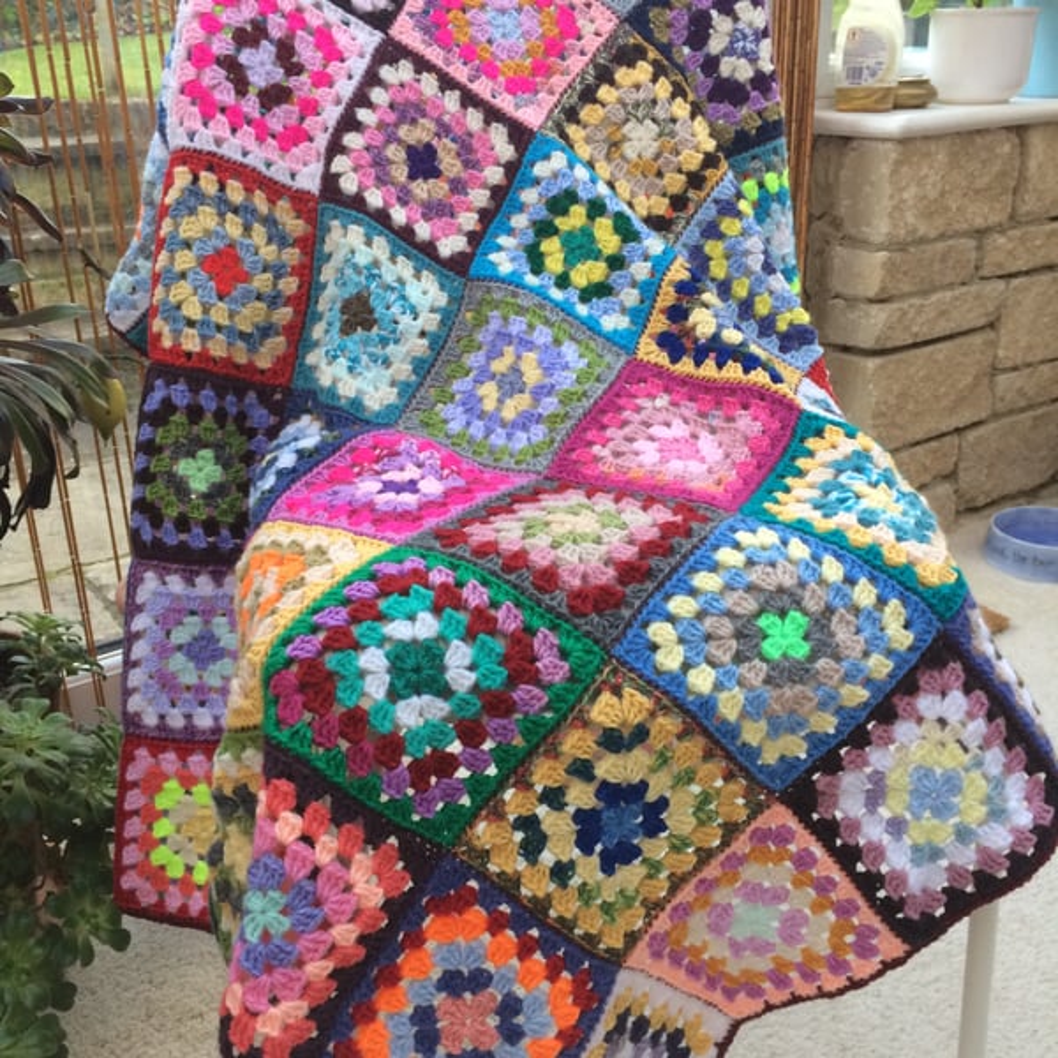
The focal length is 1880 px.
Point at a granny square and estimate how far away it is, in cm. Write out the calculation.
Position in the image: (422, 686)
Endpoints: (267, 704), (598, 669)
Apparent span = √((598 − 267)² + (704 − 669)²) = 333 px
True span ≈ 17.0 cm
Depth = focal length × true span ÷ apparent span = 1880 × 17.0 ÷ 333 = 96.0 cm
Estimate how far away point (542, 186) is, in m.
1.137
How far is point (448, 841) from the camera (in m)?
0.954
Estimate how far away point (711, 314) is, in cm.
112.2
